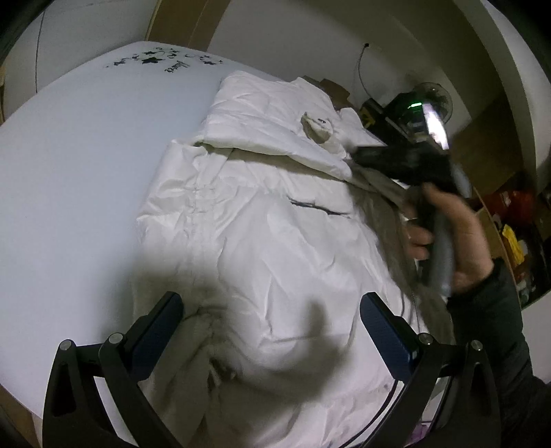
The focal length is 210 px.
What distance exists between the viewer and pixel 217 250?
147mm

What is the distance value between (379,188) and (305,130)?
0.145 metres

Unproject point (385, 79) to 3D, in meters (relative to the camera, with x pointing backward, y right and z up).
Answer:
(-1.328, 1.010, 1.341)

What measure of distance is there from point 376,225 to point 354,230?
0.172 feet

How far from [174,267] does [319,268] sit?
115mm

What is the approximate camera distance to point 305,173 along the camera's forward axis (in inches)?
9.18

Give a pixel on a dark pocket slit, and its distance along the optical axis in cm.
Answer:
(321, 208), 23.3 cm

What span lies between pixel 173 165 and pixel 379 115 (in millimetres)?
1707

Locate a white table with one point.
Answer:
[76,165]

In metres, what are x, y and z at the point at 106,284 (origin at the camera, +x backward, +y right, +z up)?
(-0.123, -0.127, -0.041)

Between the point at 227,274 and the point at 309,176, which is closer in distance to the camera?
the point at 227,274

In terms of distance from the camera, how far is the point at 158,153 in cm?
20.7

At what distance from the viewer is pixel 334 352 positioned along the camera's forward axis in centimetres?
13.9

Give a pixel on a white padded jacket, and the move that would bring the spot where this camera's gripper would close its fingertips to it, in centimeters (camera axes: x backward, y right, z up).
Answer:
(262, 214), offset (-4.7, -0.8, 4.9)

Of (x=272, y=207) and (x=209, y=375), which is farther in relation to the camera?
(x=272, y=207)

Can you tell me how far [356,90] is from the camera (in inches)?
58.22

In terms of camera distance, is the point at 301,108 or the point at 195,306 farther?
the point at 301,108

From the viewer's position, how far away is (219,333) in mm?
118

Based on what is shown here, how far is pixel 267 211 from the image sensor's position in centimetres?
18.1

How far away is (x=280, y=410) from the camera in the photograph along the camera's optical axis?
0.347 ft
